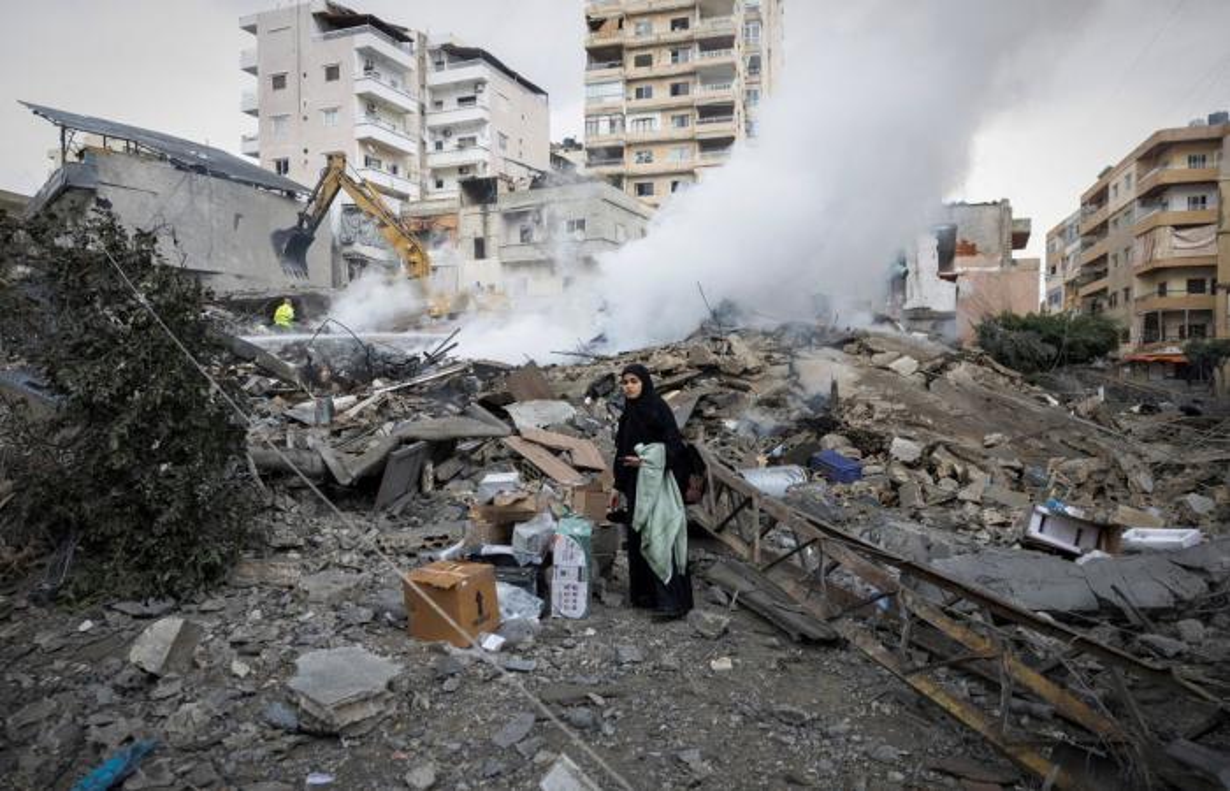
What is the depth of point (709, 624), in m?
4.320
